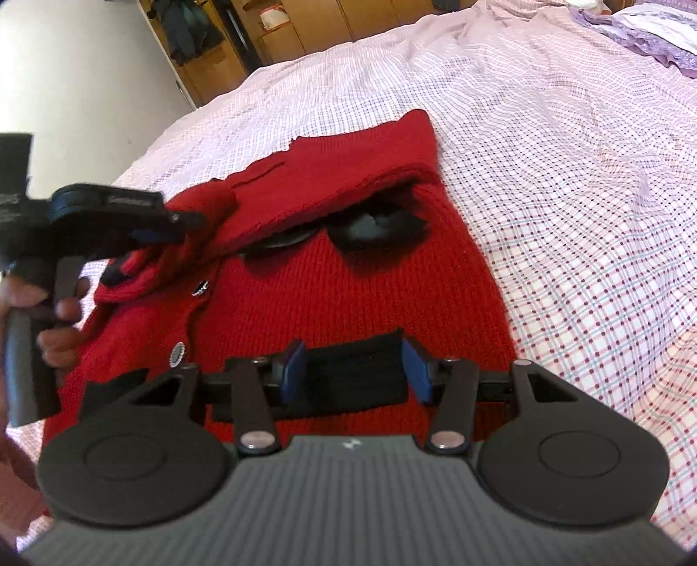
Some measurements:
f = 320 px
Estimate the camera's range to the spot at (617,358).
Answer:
about 0.106 m
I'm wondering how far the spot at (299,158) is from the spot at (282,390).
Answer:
about 0.304 m
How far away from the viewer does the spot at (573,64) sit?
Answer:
about 0.318 m
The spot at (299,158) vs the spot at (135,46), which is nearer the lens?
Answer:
the spot at (299,158)
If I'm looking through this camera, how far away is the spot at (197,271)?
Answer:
about 0.263 m
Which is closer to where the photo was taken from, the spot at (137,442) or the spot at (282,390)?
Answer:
the spot at (137,442)
